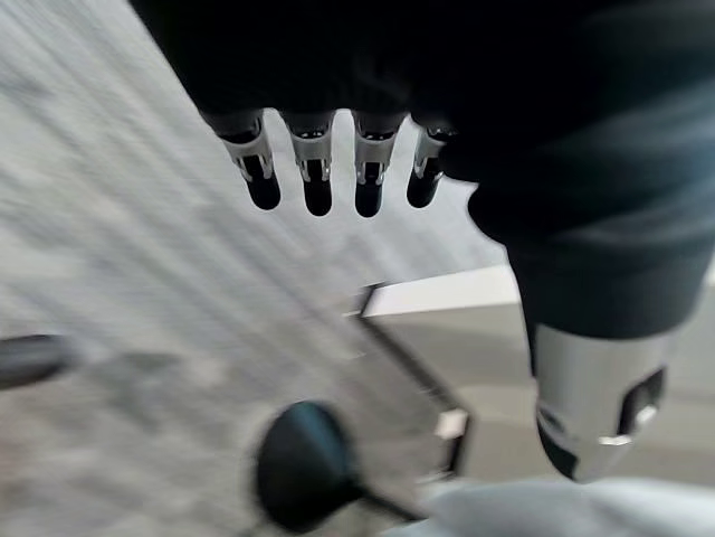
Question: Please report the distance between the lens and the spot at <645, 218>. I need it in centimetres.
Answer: 6.4 cm

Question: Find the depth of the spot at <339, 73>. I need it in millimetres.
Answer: 65 mm

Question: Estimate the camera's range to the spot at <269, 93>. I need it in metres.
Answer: 0.073 m

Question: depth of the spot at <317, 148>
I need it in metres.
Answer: 0.138 m

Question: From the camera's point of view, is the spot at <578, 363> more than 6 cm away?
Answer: yes

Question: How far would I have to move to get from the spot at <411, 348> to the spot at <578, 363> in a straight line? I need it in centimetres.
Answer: 83.2 cm

